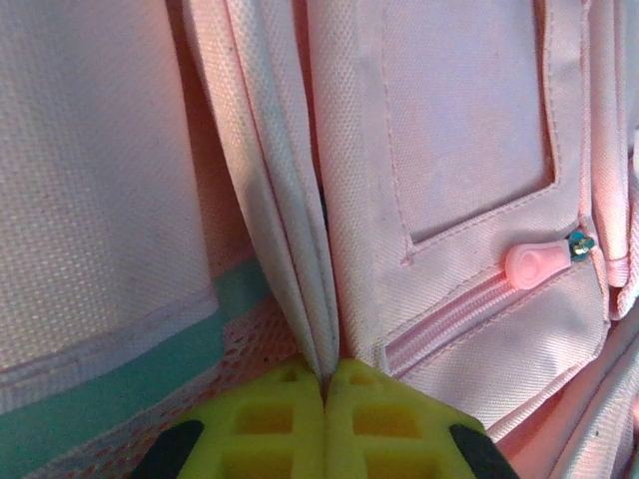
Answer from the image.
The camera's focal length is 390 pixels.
depth to the spot at pixel column 474, row 370: 11.3 centimetres
the zipped pocket located at column 469, row 299 z-depth: 11.5 centimetres
camera-nearest of the spot at pixel column 468, row 181 and the spot at pixel column 230, row 61: The spot at pixel column 230, row 61
less depth (the spot at pixel column 583, row 14 vs the spot at pixel column 416, row 58): The spot at pixel column 416, row 58
the spot at pixel column 234, row 223 distance to camera: 8.2 centimetres
the spot at pixel column 247, row 126 distance from viewpoint: 7.0 centimetres
